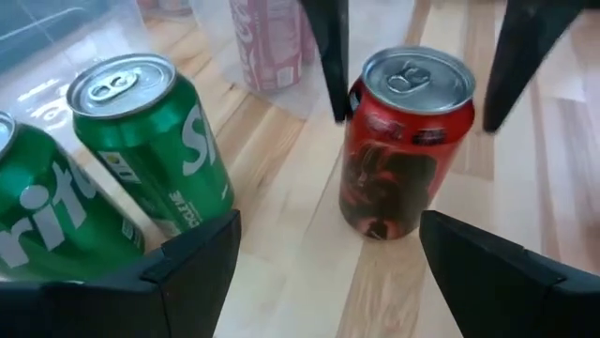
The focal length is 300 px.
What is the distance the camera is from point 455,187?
0.255 m

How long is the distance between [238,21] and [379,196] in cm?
21.1

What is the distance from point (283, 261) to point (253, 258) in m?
0.022

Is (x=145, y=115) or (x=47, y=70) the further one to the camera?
(x=47, y=70)

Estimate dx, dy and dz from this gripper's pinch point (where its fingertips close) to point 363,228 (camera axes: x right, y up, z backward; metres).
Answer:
(0.032, -0.021, -0.103)

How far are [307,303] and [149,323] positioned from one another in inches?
6.39

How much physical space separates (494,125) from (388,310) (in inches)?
5.12

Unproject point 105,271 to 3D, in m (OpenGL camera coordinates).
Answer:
(-0.124, -0.062, -0.188)

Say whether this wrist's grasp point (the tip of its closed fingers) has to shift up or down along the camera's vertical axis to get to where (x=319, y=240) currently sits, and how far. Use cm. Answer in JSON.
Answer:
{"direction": "down", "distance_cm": 3.3}

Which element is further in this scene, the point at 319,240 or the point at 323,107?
the point at 323,107

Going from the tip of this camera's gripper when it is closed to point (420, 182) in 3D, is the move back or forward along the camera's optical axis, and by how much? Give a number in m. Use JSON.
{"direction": "forward", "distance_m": 0.054}

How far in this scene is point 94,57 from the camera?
1.310 feet

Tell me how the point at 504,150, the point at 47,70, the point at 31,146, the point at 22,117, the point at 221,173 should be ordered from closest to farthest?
the point at 31,146, the point at 221,173, the point at 504,150, the point at 22,117, the point at 47,70

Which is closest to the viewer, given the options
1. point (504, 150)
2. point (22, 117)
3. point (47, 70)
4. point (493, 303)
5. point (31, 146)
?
point (493, 303)

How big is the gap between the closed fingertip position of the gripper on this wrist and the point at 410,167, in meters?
0.066

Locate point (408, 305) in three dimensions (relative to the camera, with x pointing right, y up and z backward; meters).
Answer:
(0.070, -0.088, -0.199)

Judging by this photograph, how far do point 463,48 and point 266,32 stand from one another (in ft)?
0.864

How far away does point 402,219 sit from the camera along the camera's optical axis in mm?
193

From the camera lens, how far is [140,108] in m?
0.144

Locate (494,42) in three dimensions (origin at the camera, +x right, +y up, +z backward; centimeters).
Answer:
(24.8, 16.7, -38.8)

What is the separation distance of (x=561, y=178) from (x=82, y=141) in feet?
1.139

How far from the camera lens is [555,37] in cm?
12.5

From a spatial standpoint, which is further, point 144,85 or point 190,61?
point 190,61

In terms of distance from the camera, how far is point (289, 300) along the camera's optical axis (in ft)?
0.670

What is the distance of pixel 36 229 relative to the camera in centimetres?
14.2

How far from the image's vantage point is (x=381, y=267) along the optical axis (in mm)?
216

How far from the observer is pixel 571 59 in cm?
36.0
